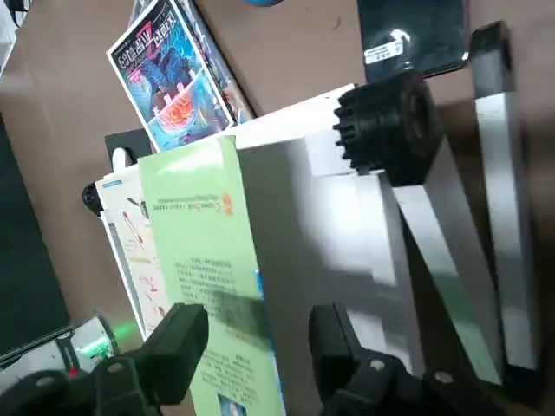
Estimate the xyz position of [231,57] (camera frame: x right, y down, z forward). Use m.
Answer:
(-0.057, -0.177, 0.385)

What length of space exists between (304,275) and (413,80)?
133mm

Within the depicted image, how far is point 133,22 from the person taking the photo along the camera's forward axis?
497 millimetres

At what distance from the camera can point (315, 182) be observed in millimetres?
192

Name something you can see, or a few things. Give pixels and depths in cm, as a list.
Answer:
- green cover [212, 251]: 17.4 cm

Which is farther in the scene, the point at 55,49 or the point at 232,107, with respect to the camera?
the point at 55,49

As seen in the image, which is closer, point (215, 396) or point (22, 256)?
point (215, 396)

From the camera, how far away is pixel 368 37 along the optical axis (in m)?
0.260

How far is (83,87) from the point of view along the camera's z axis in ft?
2.405

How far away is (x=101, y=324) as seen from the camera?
119.4cm

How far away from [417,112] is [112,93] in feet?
2.136

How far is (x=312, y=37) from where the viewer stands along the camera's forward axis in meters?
0.304

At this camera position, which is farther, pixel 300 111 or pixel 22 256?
pixel 22 256

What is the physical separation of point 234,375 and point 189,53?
0.379m

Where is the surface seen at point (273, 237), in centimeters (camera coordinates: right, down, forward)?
(-0.5, 1.8, 23.3)

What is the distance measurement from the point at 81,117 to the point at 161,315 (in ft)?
2.059

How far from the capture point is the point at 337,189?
181 millimetres

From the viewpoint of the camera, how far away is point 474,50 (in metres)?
0.191
